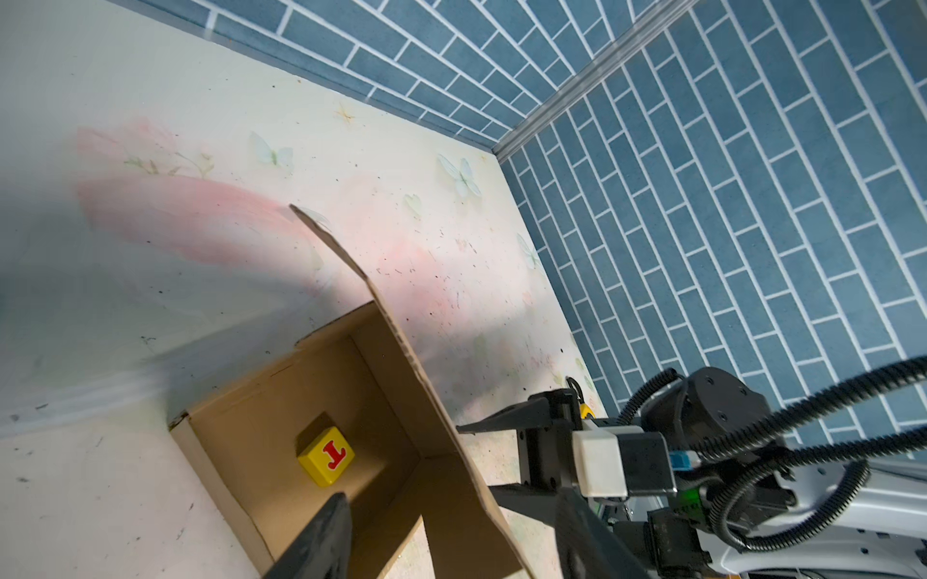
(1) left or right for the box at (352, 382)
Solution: Left
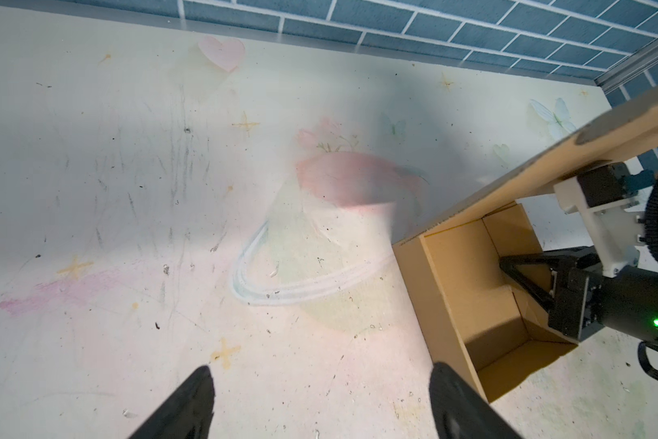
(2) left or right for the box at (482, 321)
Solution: Right
